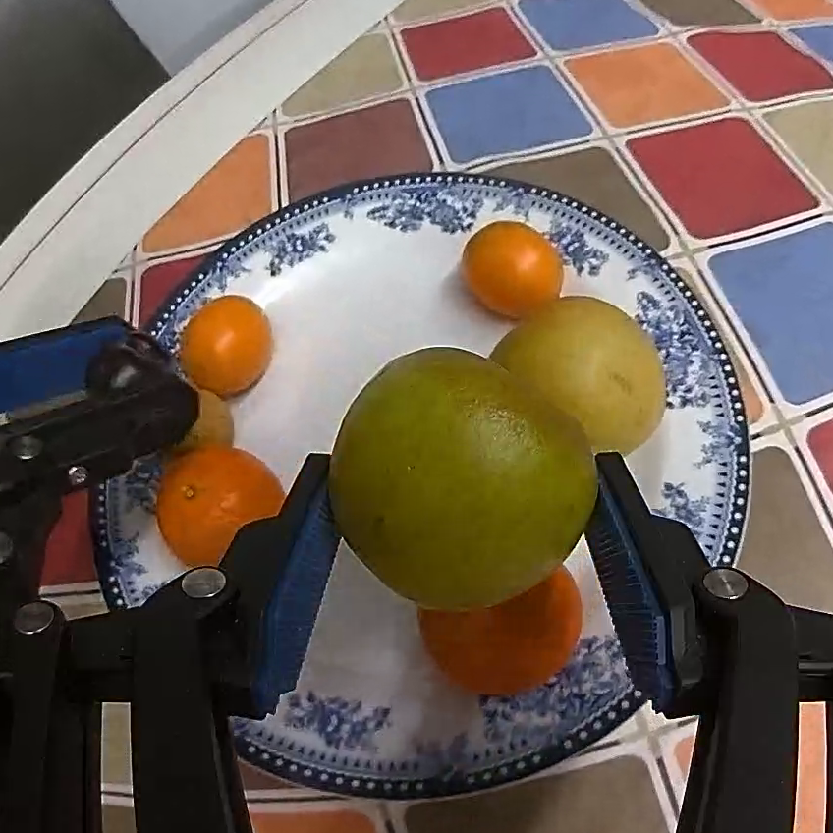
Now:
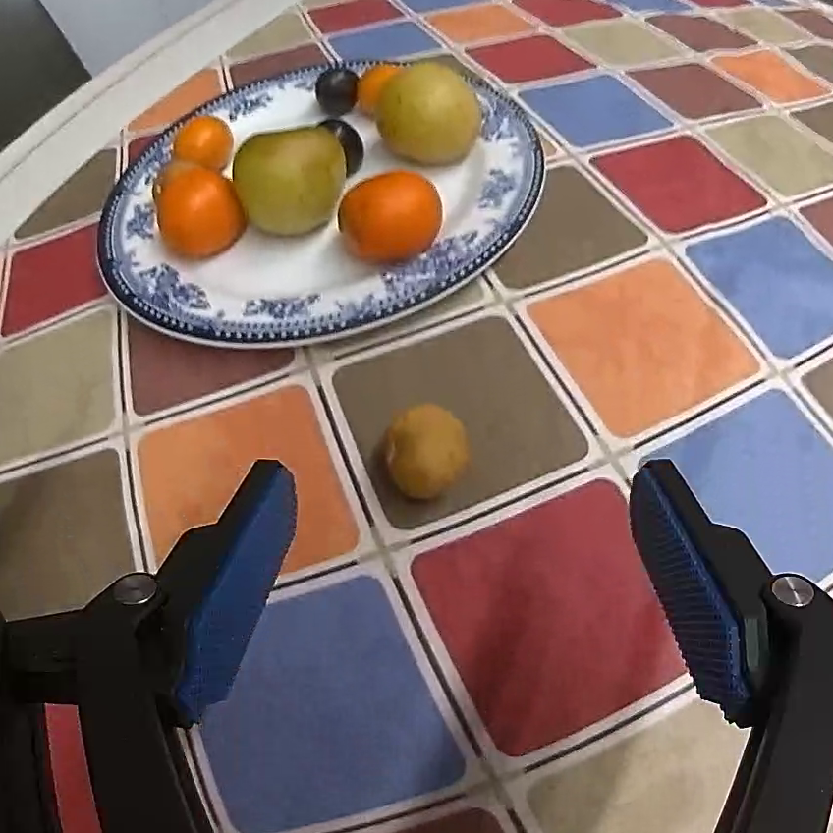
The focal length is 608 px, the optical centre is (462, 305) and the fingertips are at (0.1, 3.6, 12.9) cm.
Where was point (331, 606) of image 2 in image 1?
out of view
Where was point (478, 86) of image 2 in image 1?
[651, 260]
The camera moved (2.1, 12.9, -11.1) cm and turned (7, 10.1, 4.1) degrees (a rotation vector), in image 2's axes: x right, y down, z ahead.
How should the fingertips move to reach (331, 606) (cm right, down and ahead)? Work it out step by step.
In image 1: out of view, so can't triangulate
Estimated depth ≈ 15.7 cm
Right of the camera ≈ -3.8 cm
Down from the camera ≈ 8.7 cm
Offset = (right, down, depth) - fingertips = (-3.8, 8.7, 15.7) - (0.1, 3.6, 12.9) = (-3.9, 5.1, 2.8) cm
Is that point where the fingertips would close? no
